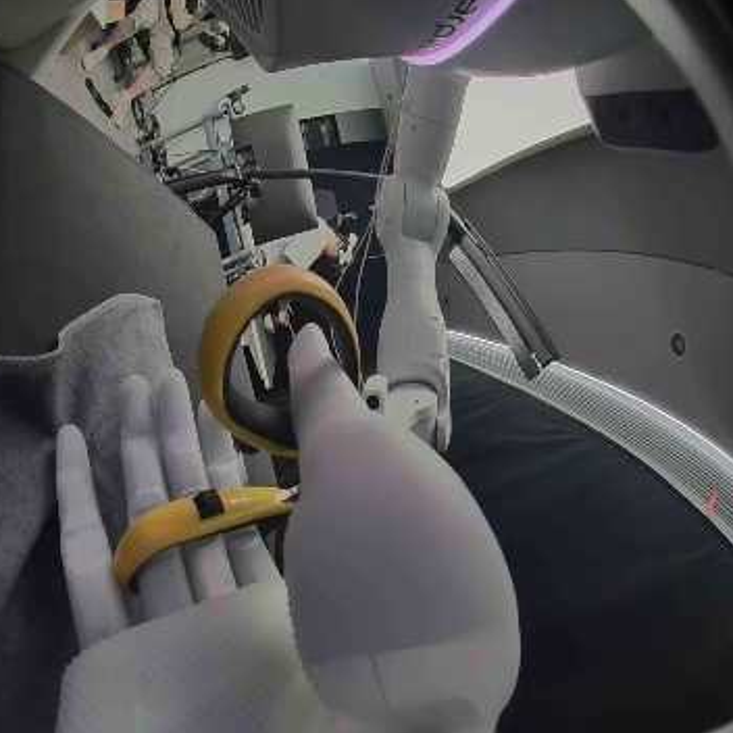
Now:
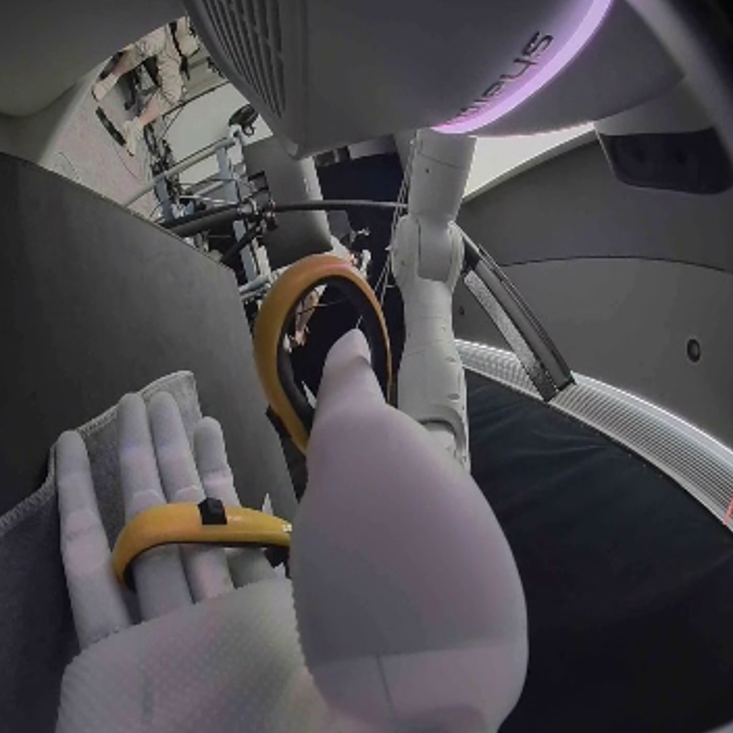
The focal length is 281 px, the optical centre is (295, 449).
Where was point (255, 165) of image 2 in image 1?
[242, 139]
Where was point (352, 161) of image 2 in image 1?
[342, 145]
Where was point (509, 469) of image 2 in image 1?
[490, 454]
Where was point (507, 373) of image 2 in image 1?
[489, 363]
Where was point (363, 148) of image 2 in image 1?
[352, 129]
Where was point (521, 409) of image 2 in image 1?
[504, 397]
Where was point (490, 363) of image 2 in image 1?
[473, 353]
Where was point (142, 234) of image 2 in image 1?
[118, 162]
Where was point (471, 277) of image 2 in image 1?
[456, 252]
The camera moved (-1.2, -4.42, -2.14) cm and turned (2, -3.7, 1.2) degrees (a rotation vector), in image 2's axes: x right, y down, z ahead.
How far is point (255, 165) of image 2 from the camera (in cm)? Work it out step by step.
Match in image 1: (242, 139)
Lens distortion: too large to triangulate
Depth ≈ 112.4 cm
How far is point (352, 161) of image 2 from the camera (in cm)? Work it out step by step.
Match in image 1: (342, 145)
Lens distortion: too large to triangulate
Depth ≈ 214.1 cm
